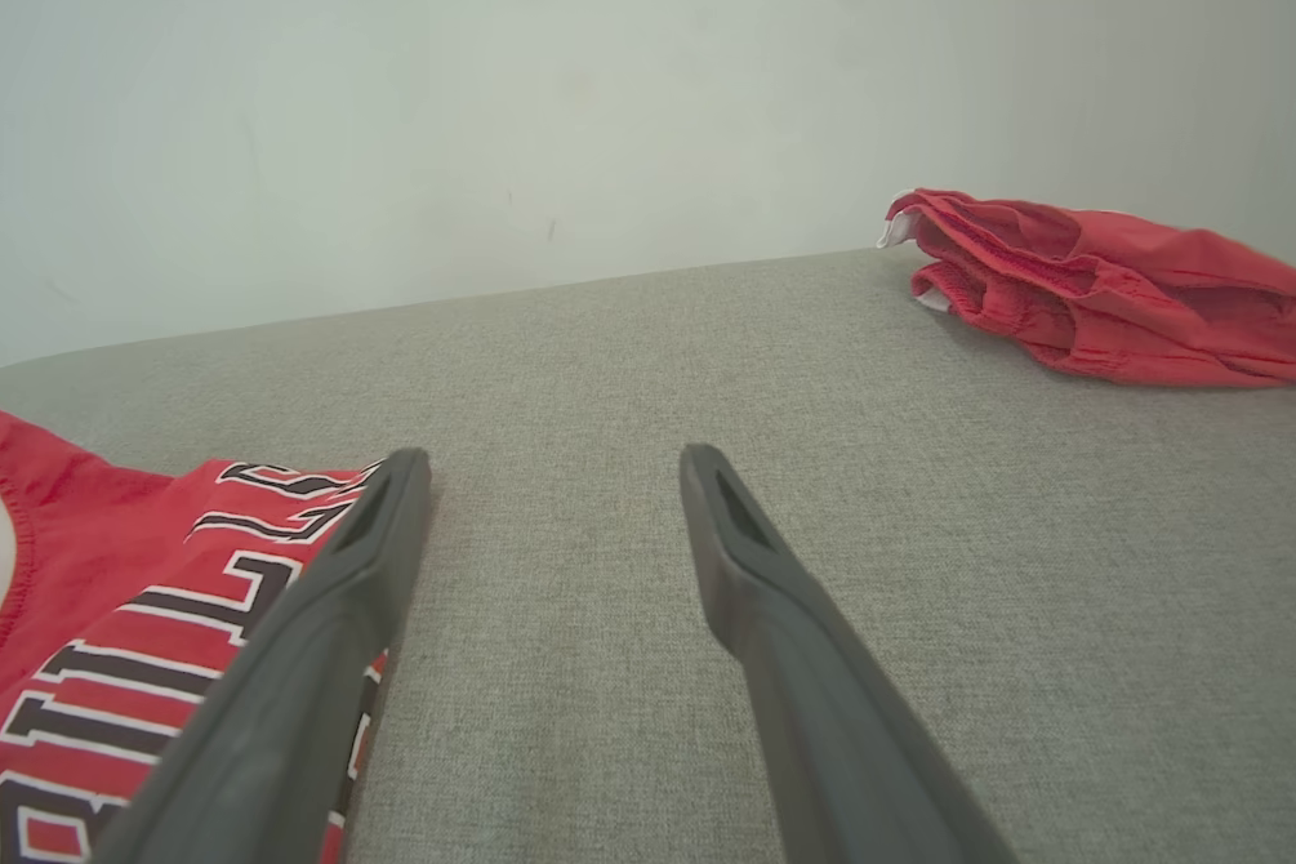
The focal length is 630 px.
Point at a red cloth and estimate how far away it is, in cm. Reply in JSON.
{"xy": [1144, 290], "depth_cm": 23.6}
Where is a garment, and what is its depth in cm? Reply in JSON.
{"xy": [47, 618], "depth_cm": 19.8}
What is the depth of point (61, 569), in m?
0.21
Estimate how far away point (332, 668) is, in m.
0.07
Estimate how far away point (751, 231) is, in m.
0.59
